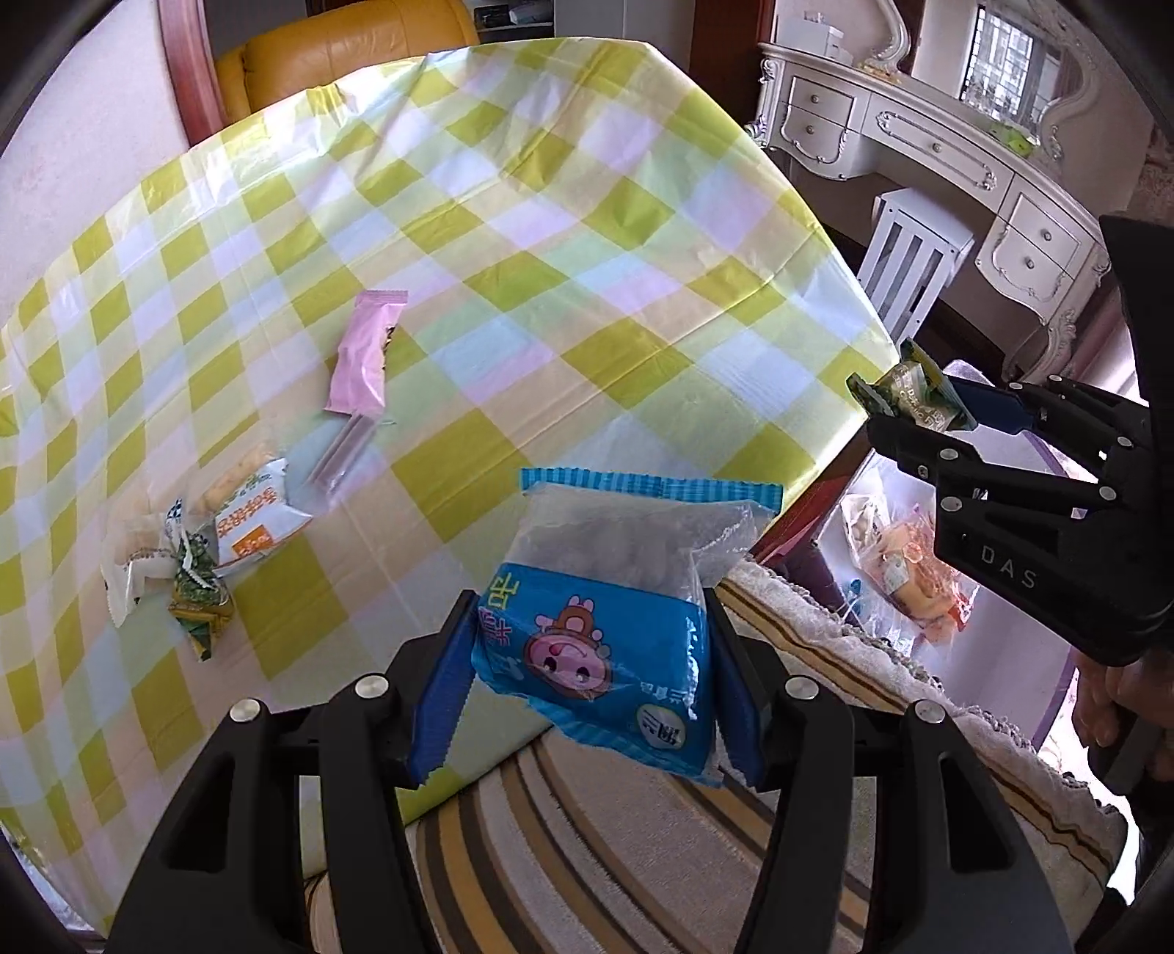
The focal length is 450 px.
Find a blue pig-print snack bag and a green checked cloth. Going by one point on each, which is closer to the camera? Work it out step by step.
Blue pig-print snack bag: at (593, 607), depth ≈ 9.3 cm
Green checked cloth: at (625, 289), depth ≈ 28.5 cm
Comparison: 9.3 < 28.5
Answer: blue pig-print snack bag
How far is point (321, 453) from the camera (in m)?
0.218
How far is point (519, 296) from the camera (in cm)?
28.1
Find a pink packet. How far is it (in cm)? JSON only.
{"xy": [356, 382], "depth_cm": 22.4}
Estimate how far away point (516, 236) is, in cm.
31.5
